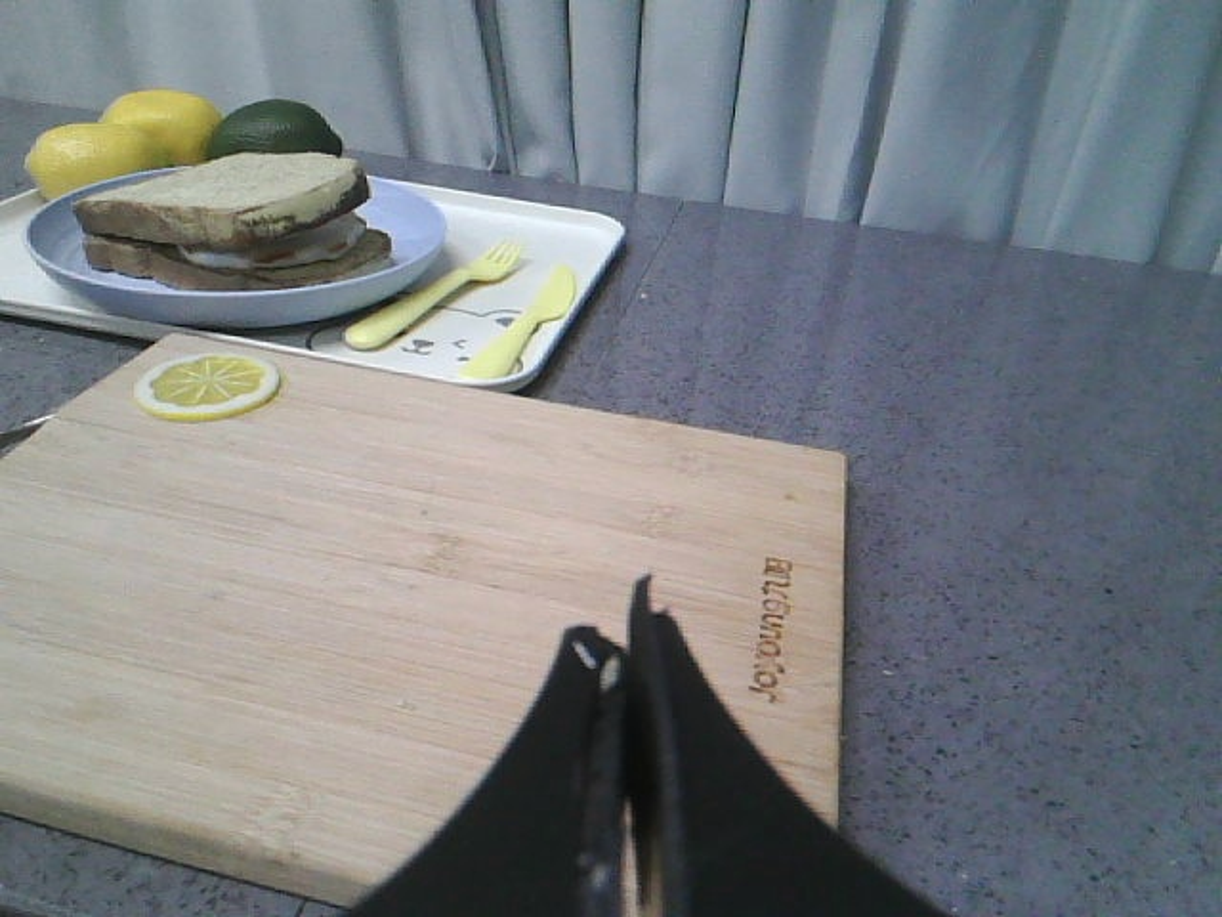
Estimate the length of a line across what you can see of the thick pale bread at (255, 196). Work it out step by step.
Real size ≈ 13.4 cm
Edge pixels: (113, 236), (361, 167)
Size in the image = √((361 − 113)² + (236 − 167)²) = 257 px
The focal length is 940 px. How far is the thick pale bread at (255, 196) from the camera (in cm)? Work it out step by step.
Distance = focal length × real size ÷ size in the image = 940 × 13.4 ÷ 257 = 49.0 cm
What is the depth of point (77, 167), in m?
0.593
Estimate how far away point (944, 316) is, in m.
0.595
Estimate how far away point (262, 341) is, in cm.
48.7
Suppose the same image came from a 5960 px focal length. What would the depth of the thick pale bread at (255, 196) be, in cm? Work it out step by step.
Distance = focal length × real size ÷ size in the image = 5960 × 13.4 ÷ 257 = 310.8 cm
